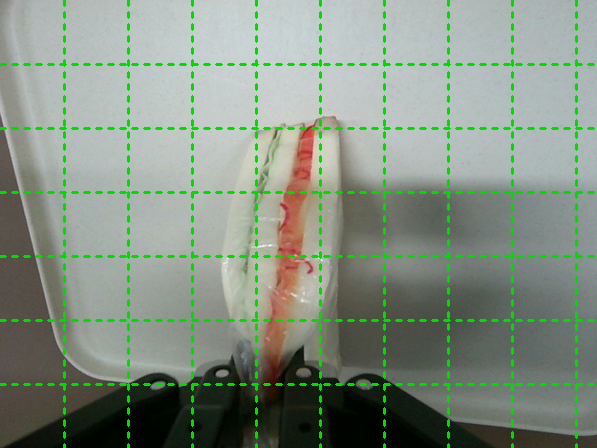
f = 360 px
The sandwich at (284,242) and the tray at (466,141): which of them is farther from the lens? The tray
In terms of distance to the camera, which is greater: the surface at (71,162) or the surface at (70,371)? The surface at (70,371)
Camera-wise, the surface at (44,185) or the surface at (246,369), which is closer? The surface at (246,369)
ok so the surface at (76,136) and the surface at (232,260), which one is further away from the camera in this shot The surface at (76,136)
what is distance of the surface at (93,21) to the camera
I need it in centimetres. 20.2 cm
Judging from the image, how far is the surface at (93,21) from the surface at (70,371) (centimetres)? 25.3 cm
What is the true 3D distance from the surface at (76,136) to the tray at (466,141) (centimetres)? 23.0 cm
